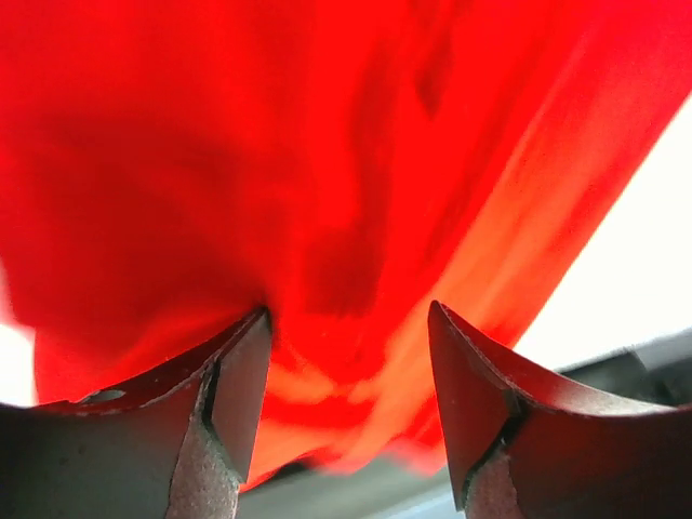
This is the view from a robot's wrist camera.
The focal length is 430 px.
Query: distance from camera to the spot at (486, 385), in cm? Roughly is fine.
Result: about 8cm
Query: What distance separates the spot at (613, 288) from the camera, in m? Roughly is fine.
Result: about 0.25m
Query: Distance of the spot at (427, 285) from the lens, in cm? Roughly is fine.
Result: about 17cm
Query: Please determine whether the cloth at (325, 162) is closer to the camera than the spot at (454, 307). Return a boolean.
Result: true
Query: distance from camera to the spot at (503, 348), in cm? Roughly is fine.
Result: about 10cm
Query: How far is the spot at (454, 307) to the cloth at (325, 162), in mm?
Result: about 94mm
